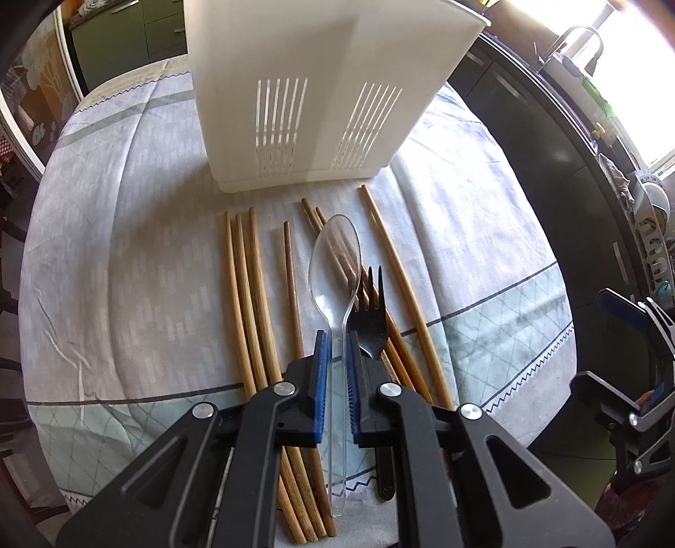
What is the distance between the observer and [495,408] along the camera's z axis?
0.171 metres

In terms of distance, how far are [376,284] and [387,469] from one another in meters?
0.131

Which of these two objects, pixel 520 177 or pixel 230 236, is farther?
pixel 520 177

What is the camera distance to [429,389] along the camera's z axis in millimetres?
164

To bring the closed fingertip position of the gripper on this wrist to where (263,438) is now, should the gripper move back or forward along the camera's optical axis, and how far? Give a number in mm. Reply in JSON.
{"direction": "back", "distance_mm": 74}

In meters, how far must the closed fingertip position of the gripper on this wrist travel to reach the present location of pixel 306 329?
0.032

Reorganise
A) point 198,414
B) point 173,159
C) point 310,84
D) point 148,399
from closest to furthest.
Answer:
point 198,414 < point 310,84 < point 148,399 < point 173,159

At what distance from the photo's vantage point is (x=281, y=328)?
0.154 m

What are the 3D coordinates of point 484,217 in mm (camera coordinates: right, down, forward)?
(153, -61, 231)

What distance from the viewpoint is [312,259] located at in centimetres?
15.8

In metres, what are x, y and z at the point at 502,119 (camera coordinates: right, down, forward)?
(0.506, -0.476, 0.558)

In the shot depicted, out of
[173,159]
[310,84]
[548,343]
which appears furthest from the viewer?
[548,343]

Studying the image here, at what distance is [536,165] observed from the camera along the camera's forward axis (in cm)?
54.2

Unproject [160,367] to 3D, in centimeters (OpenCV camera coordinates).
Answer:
(-10.8, 5.7, 12.7)

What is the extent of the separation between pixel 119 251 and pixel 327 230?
0.500 feet

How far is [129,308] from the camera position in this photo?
13.1cm

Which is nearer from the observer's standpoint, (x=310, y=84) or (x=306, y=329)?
(x=310, y=84)

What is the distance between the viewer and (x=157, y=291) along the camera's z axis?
140 mm

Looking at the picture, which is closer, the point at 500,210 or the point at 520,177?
the point at 500,210

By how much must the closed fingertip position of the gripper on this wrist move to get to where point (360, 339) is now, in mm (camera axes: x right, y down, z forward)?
(15, 3, 20)

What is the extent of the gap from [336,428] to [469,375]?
0.112m

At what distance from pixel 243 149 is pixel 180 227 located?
7.2 cm

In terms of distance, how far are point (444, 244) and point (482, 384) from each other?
12.2 cm

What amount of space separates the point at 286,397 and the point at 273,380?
0.243 ft

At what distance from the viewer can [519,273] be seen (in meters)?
0.223

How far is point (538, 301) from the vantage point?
0.722 feet

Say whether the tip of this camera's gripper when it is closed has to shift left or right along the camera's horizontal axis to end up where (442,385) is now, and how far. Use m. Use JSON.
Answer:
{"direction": "right", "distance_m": 0.077}
